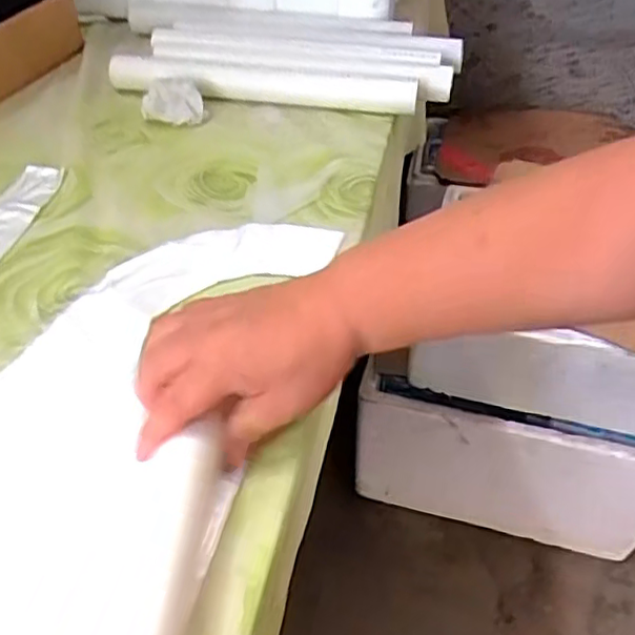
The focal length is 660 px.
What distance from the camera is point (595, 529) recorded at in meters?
1.009

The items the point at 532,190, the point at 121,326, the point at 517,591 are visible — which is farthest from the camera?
the point at 517,591

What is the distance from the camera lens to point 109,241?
567 millimetres

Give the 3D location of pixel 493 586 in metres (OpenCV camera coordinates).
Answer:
(0.268, 0.408, 1.006)

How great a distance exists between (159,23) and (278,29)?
17.3 cm

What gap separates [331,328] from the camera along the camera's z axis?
382mm

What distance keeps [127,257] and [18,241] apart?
0.338 feet

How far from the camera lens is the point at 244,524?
38.9 cm

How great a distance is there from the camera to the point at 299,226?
1.921 ft

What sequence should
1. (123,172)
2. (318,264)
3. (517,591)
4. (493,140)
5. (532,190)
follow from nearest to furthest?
(532,190), (318,264), (123,172), (517,591), (493,140)

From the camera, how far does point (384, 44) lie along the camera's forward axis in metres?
0.719

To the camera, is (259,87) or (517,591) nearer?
(259,87)

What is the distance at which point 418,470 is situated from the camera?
3.324 feet

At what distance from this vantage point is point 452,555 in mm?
1043

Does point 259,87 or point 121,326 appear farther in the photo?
point 259,87

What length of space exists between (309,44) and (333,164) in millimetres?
156

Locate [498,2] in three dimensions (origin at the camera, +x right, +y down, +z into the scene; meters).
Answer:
(0.275, -0.478, 1.005)

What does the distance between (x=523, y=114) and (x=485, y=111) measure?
89 mm

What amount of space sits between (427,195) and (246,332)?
2.751 ft

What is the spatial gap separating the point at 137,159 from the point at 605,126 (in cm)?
103.0

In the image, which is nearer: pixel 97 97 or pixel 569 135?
pixel 97 97

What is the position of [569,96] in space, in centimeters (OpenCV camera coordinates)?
(49.1, -43.2, 129.1)

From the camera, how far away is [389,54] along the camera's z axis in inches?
28.24
